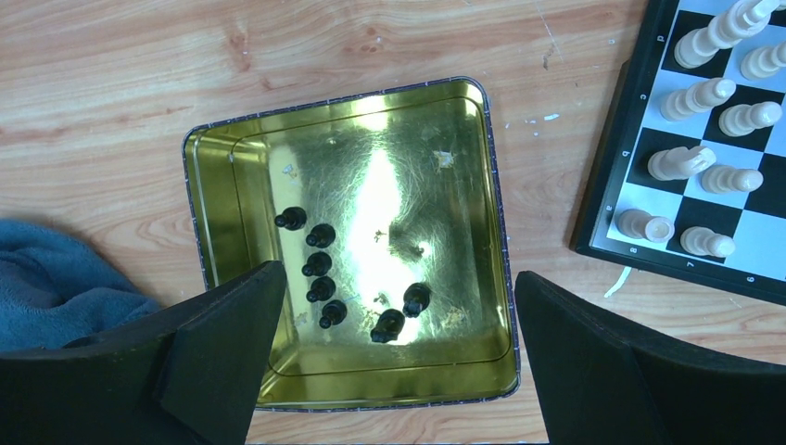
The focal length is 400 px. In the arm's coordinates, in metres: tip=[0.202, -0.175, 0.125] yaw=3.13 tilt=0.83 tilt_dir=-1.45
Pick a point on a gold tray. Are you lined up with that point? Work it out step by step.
Gold tray: pixel (377, 158)
Spot straight below the gripper: (423, 246)
Error right in the image ≈ -0.031 m
Error up in the image ≈ 0.057 m
Image right, in the arm's axes = (cos(yaw), sin(yaw)) = (cos(3.13), sin(3.13)) = (-1.000, 0.012)
Image up, in the arm's axes = (-sin(yaw), cos(yaw)) = (-0.012, -1.000)
Move = error right × image right + error up × image up = -0.031 × (-1.000, 0.012) + 0.057 × (-0.012, -1.000) = (0.030, -0.057) m
Target = tip + move = (0.202, -0.175) + (0.030, -0.057) = (0.232, -0.232) m
Length of the move = √(0.030² + (-0.057)²) = 0.064 m
Lined up (within 0.02 m)? 0.064 ≥ 0.02, so no
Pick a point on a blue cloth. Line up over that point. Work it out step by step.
Blue cloth: pixel (67, 291)
Spot straight below the gripper: (423, 246)
Error right in the image ≈ -0.253 m
Error up in the image ≈ -0.040 m
Image right, in the arm's axes = (cos(yaw), sin(yaw)) = (cos(3.13), sin(3.13)) = (-1.000, 0.012)
Image up, in the arm's axes = (-sin(yaw), cos(yaw)) = (-0.012, -1.000)
Move = error right × image right + error up × image up = -0.253 × (-1.000, 0.012) + (-0.040) × (-0.012, -1.000) = (0.253, 0.037) m
Target = tip + move = (0.202, -0.175) + (0.253, 0.037) = (0.455, -0.138) m
Length of the move = √(0.253² + 0.037²) = 0.256 m
Lined up before the move (within 0.02 m)? 0.256 ≥ 0.02, so no
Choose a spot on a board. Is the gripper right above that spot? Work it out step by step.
Board: pixel (743, 215)
Spot straight below the gripper: (423, 246)
Error right in the image ≈ 0.177 m
Error up in the image ≈ 0.025 m
Image right, in the arm's axes = (cos(yaw), sin(yaw)) = (cos(3.13), sin(3.13)) = (-1.000, 0.012)
Image up, in the arm's axes = (-sin(yaw), cos(yaw)) = (-0.012, -1.000)
Move = error right × image right + error up × image up = 0.177 × (-1.000, 0.012) + 0.025 × (-0.012, -1.000) = (-0.177, -0.023) m
Target = tip + move = (0.202, -0.175) + (-0.177, -0.023) = (0.025, -0.198) m
Length of the move = √((-0.177)² + (-0.023)²) = 0.178 m
Lined up (within 0.02 m)? 0.178 ≥ 0.02, so no
